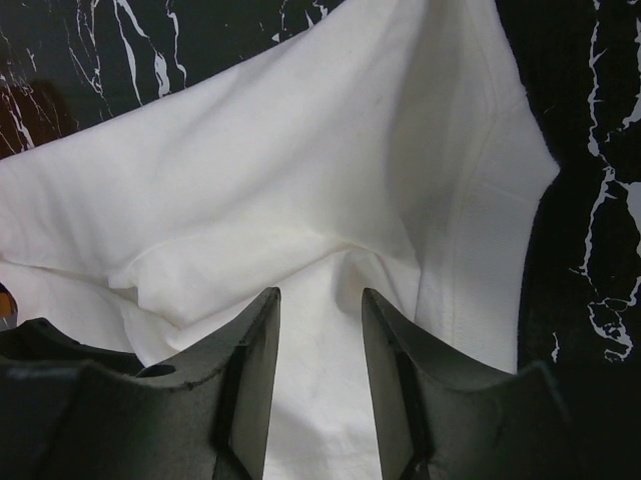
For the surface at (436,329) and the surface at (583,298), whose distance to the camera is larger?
The surface at (436,329).
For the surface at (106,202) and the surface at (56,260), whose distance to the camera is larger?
The surface at (56,260).
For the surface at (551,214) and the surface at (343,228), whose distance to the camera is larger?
The surface at (343,228).
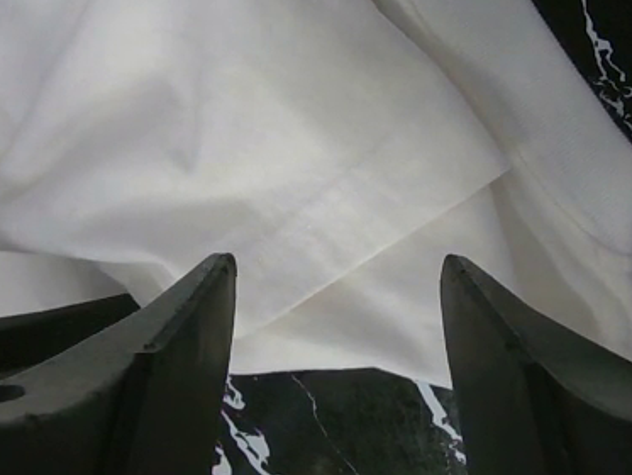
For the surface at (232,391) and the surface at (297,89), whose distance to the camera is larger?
The surface at (232,391).
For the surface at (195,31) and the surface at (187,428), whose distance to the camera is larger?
The surface at (195,31).
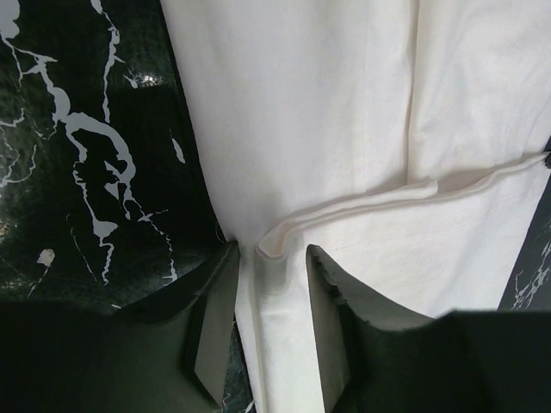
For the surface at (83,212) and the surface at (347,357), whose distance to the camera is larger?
The surface at (83,212).
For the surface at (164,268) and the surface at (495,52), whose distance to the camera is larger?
The surface at (495,52).
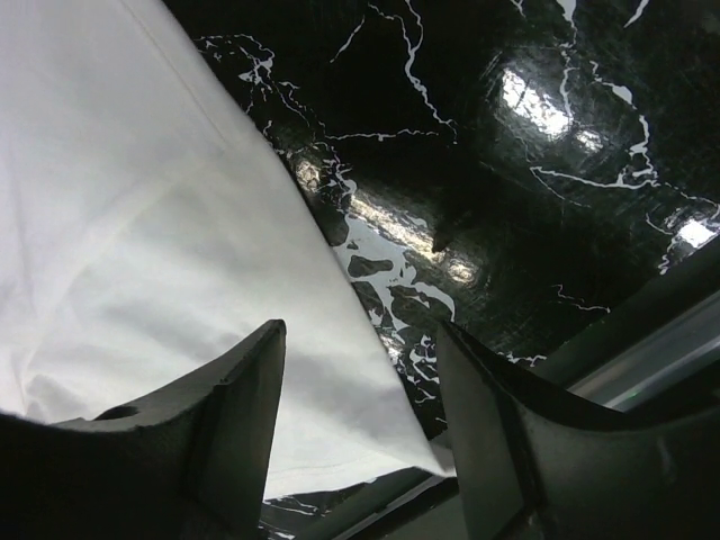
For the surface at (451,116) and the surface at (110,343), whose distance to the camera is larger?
The surface at (110,343).
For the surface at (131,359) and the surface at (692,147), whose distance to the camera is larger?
The surface at (131,359).
